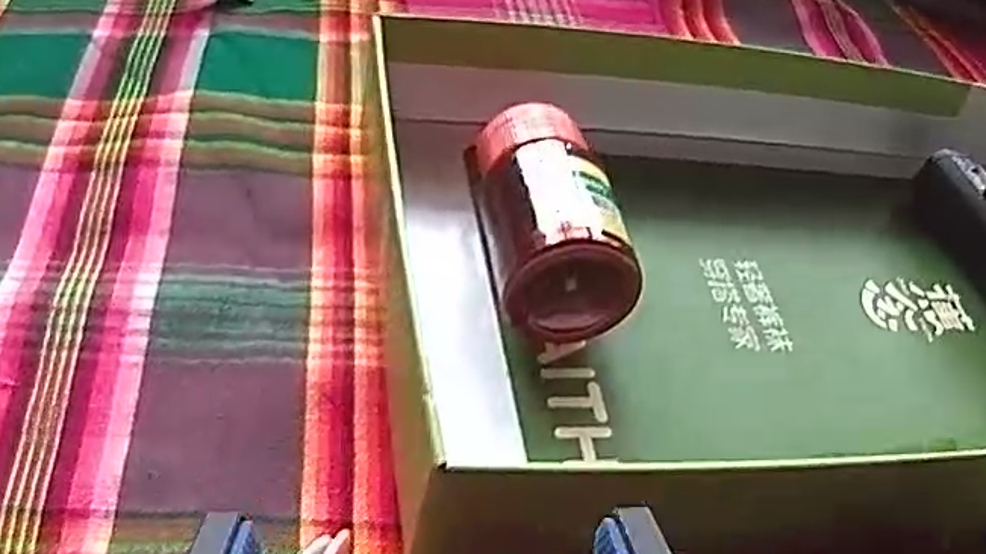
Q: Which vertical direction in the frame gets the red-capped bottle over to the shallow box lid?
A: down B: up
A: A
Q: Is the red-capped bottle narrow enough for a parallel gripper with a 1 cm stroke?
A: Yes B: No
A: B
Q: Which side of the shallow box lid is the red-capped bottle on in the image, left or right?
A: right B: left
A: B
